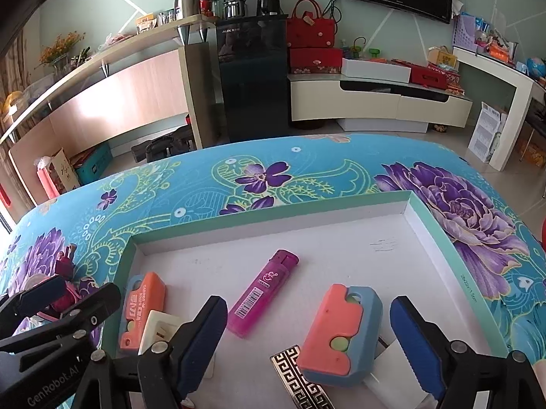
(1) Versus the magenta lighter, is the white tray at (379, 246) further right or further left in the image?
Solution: Right.
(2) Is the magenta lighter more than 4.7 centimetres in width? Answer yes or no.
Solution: No.
